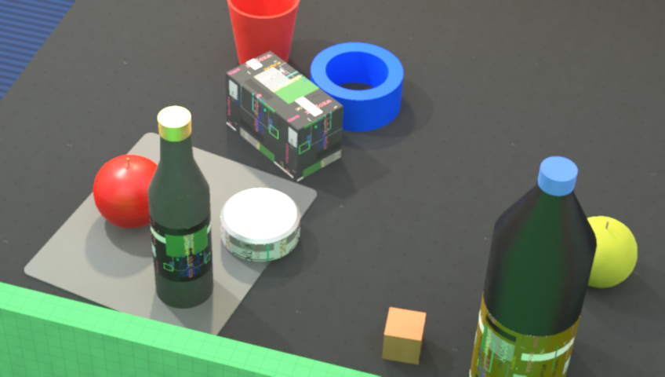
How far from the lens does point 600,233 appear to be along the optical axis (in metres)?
1.368

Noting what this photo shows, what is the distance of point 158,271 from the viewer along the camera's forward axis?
1341mm

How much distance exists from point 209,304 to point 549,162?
1.444 ft

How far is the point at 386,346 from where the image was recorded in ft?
4.308

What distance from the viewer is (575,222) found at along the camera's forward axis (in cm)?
109.2

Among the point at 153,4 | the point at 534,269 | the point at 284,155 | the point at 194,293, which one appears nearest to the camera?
the point at 534,269

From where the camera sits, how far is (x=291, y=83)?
151.6cm

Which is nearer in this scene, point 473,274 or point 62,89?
point 473,274

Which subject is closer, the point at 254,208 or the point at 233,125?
the point at 254,208

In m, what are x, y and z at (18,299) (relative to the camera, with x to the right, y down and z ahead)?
(-0.201, 0.071, 0.851)

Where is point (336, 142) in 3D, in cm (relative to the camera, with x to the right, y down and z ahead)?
(0.5, -5.3, 152.1)

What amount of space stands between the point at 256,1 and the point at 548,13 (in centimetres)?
39.9

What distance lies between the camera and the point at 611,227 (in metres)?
1.374

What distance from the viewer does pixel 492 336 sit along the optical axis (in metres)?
1.178

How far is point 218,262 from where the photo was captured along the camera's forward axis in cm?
141.1

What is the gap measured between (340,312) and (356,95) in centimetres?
29.9

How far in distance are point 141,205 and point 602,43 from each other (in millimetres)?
672
